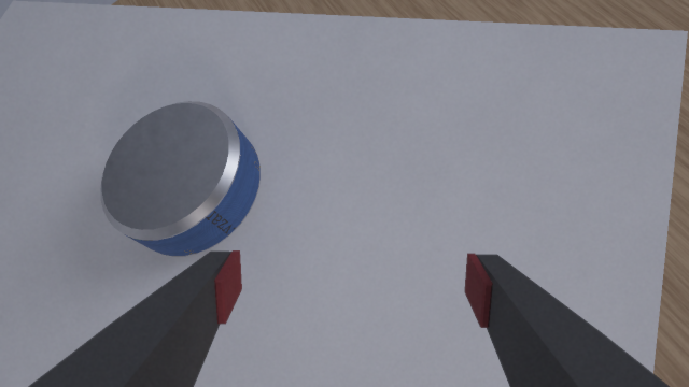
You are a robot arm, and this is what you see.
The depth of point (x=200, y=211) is 26 cm.
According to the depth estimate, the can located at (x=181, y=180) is 27 cm from the camera.
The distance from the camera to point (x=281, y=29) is 35 cm.
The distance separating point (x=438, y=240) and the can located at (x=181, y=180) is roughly 14 cm.
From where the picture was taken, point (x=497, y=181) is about 26 cm away.
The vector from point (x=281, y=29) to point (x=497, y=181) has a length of 18 cm.
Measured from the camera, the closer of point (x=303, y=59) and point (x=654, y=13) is point (x=654, y=13).
